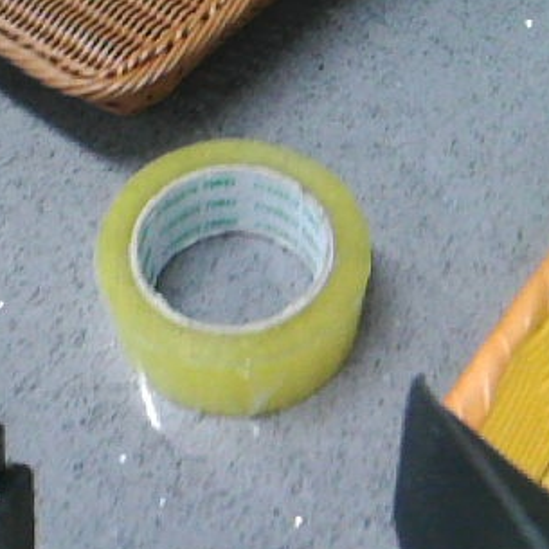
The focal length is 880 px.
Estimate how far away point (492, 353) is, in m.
0.29
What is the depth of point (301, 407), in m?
0.36
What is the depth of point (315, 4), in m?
0.50
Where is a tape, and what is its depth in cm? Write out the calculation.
Location: (218, 186)
Endpoints: (199, 409), (258, 142)
Span in pixels = √((258 - 199)² + (409 - 142)²) = 273 px
Physical span ≈ 11.6 cm
Depth = focal length · physical span / span in pixels = 880 · 11.6 / 273 = 37.4 cm
